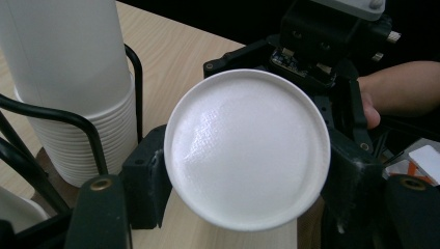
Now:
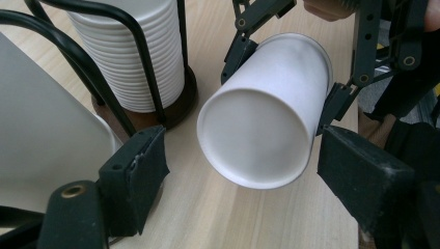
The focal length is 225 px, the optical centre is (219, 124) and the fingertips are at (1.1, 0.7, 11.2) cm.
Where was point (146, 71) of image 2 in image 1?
[96, 155]
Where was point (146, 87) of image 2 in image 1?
[93, 168]
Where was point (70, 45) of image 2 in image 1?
[14, 155]
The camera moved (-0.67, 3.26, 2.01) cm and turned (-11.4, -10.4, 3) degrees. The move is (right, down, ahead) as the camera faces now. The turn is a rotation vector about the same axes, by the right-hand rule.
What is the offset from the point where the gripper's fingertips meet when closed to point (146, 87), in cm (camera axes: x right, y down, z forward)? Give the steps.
Match in image 1: (93, 168)
Lens distortion: small
Corrected for the turn = (93, 168) rotated by (11.4, 10.4, -3) degrees = (145, 126)
Disparity in y = 126 - 87 = 39 px
Pixels from centre = 126 - 124 = 2 px
Depth = (focal length × move down - pixels from centre × move ahead) / disparity = (225 × 3.26 - 2 × 2.01) / 39 = (733.5 - 4.02) / 39 = 729.48 / 39 = 18.7 cm
Right of the camera = (x - centre x) × depth / focal length = (146 - 219) × 18.7 / 225 = -6.1 cm
Down from the camera = (y - centre y) × depth / focal length = (87 - 124) × 18.7 / 225 = -3.1 cm
From the fingertips = (right, down, depth) - fingertips = (-6.1, -3.1, 18.7) - (1.1, 0.7, 11.2) = (-7.2, -3.8, 7.5) cm
Is that point where the fingertips would close? no
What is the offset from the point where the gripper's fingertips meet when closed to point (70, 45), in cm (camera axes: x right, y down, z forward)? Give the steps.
Match in image 1: (14, 155)
Lens distortion: small
Corrected for the turn = (14, 155) rotated by (11.4, 10.4, -3) degrees = (81, 117)
Disparity in y = 117 - 45 = 72 px
Pixels from centre = 117 - 124 = -7 px
Depth = (focal length × move down - pixels from centre × move ahead) / disparity = (225 × 3.26 - (-7) × 2.01) / 72 = (733.5 - (-14.07)) / 72 = 747.57 / 72 = 10.4 cm
Right of the camera = (x - centre x) × depth / focal length = (70 - 219) × 10.4 / 225 = -6.9 cm
Down from the camera = (y - centre y) × depth / focal length = (45 - 124) × 10.4 / 225 = -3.7 cm
From the fingertips = (right, down, depth) - fingertips = (-6.9, -3.7, 10.4) - (1.1, 0.7, 11.2) = (-8.0, -4.4, -0.8) cm
Is that point where the fingertips would close? no
